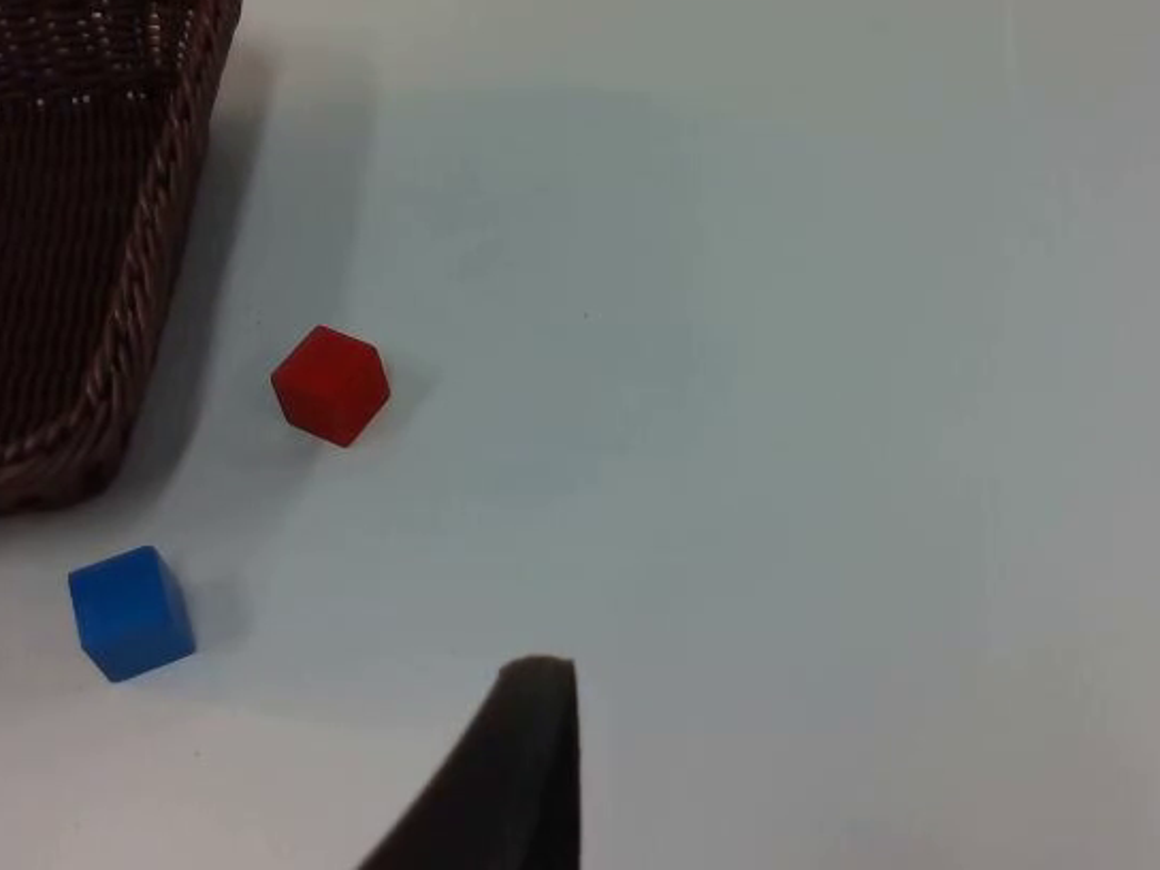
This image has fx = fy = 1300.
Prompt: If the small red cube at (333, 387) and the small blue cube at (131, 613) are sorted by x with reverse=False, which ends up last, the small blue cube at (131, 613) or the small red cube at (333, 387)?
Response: the small red cube

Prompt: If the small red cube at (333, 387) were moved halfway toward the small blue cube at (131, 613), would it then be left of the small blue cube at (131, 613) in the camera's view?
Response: no

